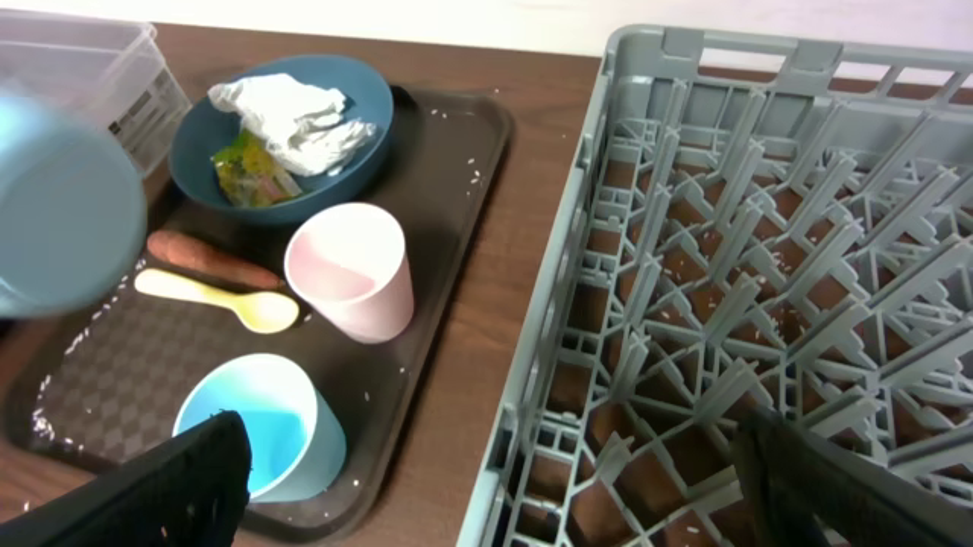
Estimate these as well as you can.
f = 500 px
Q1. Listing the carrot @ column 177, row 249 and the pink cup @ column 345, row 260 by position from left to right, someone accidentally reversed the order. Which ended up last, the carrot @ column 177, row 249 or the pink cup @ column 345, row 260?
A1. The carrot.

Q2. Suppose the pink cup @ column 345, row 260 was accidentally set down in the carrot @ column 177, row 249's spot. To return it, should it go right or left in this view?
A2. Right.

